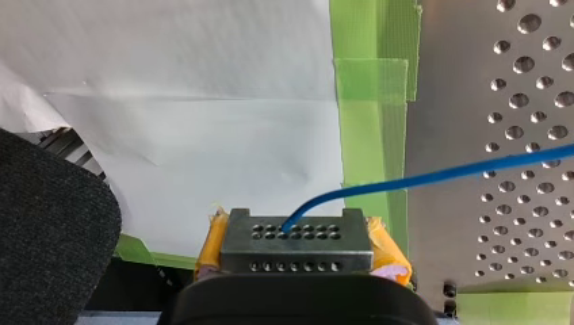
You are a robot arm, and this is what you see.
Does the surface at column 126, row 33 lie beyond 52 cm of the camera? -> no
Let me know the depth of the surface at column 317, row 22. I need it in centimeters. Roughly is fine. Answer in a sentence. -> The camera is separated from the surface at column 317, row 22 by 21 cm.
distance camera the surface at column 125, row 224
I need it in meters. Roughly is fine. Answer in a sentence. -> The distance from the camera to the surface at column 125, row 224 is 0.44 m.
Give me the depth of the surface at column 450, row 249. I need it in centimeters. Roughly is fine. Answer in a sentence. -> Relative to the camera, the surface at column 450, row 249 sits at a depth of 30 cm.
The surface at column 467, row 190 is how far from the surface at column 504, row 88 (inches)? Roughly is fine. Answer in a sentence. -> As the crow flies, the surface at column 504, row 88 to the surface at column 467, row 190 is 3 in.
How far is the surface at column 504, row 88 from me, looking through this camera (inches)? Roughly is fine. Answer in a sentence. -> The surface at column 504, row 88 has a depth from the camera of 8 in.
